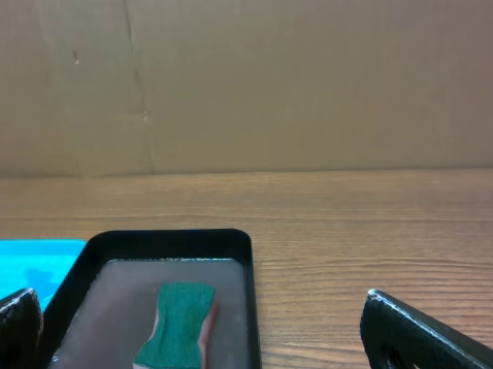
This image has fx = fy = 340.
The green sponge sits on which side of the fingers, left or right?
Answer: Left
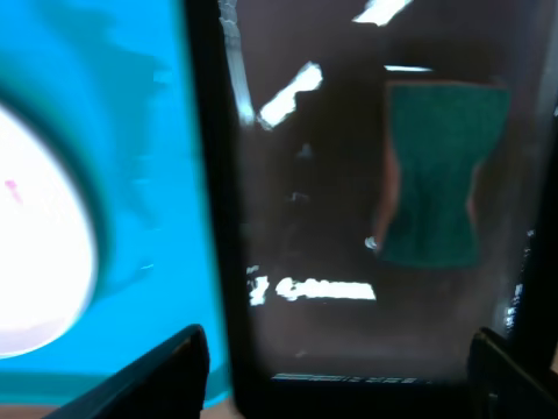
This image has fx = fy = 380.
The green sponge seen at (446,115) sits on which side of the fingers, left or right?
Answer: Right
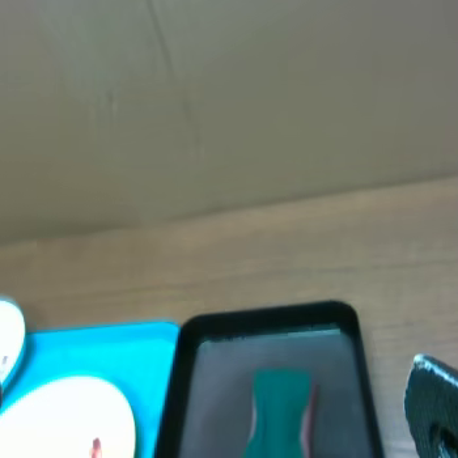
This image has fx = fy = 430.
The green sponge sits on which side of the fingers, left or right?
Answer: Right
